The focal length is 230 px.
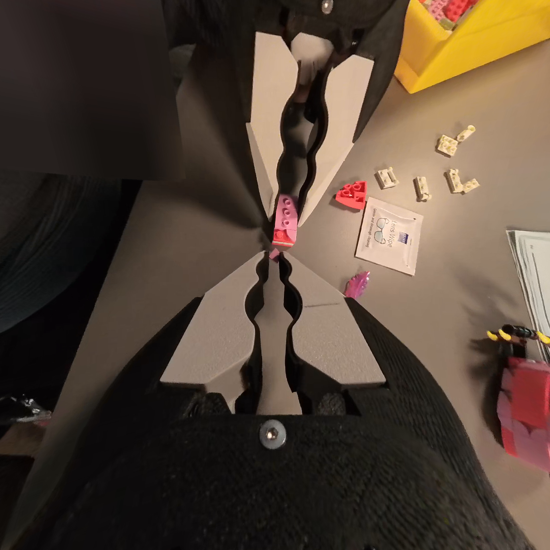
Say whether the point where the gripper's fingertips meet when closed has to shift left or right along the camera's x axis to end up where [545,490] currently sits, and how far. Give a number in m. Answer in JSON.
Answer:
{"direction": "right", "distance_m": 0.185}

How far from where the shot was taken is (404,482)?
43 mm

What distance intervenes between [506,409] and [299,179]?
0.222 meters

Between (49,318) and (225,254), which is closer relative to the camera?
(225,254)

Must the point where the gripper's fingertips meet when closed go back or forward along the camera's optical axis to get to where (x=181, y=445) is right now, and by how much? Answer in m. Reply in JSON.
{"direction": "back", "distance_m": 0.105}

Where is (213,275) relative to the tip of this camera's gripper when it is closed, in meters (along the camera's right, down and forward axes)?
(-0.043, 0.014, 0.010)

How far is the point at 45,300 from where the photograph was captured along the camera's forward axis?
0.679ft

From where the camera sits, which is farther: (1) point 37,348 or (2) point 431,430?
(1) point 37,348

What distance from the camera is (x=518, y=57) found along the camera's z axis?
0.274 m

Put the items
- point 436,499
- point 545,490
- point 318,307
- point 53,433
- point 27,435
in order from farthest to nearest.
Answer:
point 27,435 → point 545,490 → point 53,433 → point 318,307 → point 436,499

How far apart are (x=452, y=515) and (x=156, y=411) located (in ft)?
0.208

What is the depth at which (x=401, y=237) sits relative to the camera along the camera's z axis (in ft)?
0.622

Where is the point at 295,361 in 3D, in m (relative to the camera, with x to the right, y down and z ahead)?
(0.006, 0.027, 0.071)

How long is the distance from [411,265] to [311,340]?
149 mm

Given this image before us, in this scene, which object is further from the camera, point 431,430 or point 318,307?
point 318,307

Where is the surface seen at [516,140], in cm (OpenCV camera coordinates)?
(25.1, -13.9, 23.9)

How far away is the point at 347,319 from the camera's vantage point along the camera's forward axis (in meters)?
0.085

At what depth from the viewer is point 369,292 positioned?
17.7 centimetres

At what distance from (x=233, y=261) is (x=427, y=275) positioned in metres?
0.155

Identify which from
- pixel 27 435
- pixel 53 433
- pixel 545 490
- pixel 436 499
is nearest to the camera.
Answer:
pixel 436 499

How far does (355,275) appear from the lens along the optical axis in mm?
178

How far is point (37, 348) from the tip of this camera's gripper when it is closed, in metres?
0.251

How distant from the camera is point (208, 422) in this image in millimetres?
52

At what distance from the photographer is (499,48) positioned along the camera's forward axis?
23.8 cm

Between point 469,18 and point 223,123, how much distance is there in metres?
0.192

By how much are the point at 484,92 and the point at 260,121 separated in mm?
283

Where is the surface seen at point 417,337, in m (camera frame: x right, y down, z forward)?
(0.107, 0.046, 0.173)
